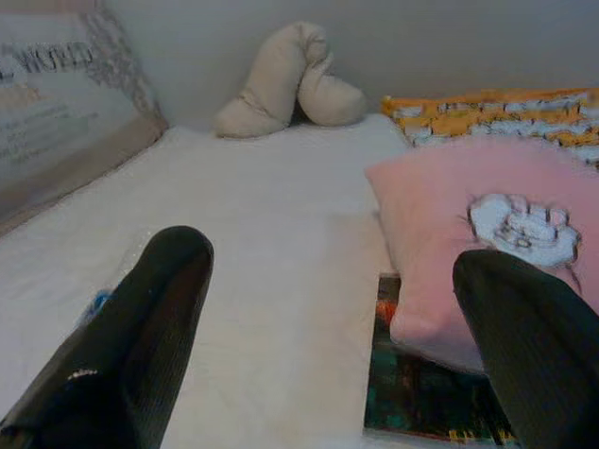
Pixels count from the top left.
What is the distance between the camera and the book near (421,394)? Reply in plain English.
About 31.7 cm from the camera.
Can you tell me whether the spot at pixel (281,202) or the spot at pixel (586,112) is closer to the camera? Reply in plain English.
The spot at pixel (281,202), by the look of it.
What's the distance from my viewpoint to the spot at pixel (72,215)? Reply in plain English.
Close to 77.7 cm.
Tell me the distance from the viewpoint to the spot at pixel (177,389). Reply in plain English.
Depth: 8.3 cm.
